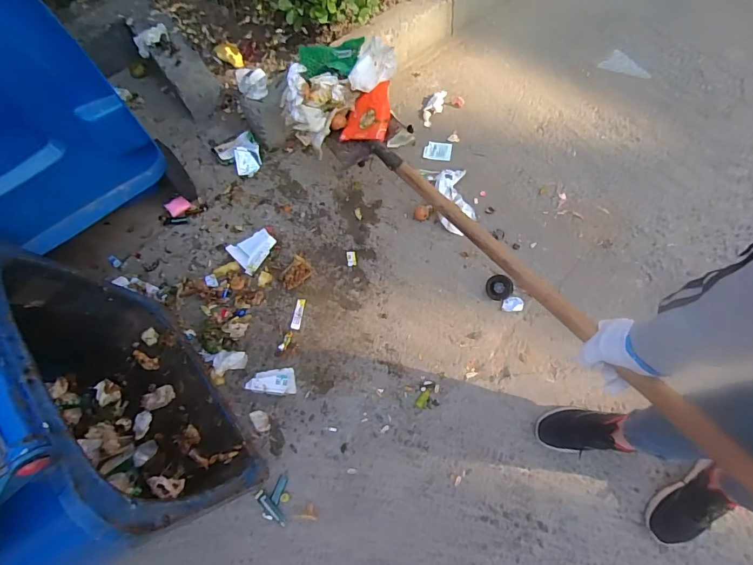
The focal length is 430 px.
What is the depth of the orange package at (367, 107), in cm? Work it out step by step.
Edge pixels: (380, 82), (380, 142)
Physical size ≈ 15.8 cm
Size in the image = 142 − 82 = 60 px
Distance = focal length × physical size / size in the image = 430 × 15.8 / 60 = 113.2 cm
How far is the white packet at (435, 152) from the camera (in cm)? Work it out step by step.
Edge pixels: (423, 149), (451, 153)
Physical size ≈ 9.2 cm
Size in the image = √((451 − 423)² + (153 − 149)²) = 28 px
Distance = focal length × physical size / size in the image = 430 × 9.2 / 28 = 141.3 cm
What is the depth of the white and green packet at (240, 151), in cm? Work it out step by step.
Edge pixels: (231, 139), (251, 176)
Physical size ≈ 13.7 cm
Size in the image = √((251 − 231)² + (176 − 139)²) = 42 px
Distance = focal length × physical size / size in the image = 430 × 13.7 / 42 = 140.3 cm
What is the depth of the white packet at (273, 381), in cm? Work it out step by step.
Edge pixels: (244, 385), (296, 381)
Physical size ≈ 13.8 cm
Size in the image = √((296 − 244)² + (385 − 381)²) = 52 px
Distance = focal length × physical size / size in the image = 430 × 13.8 / 52 = 114.1 cm
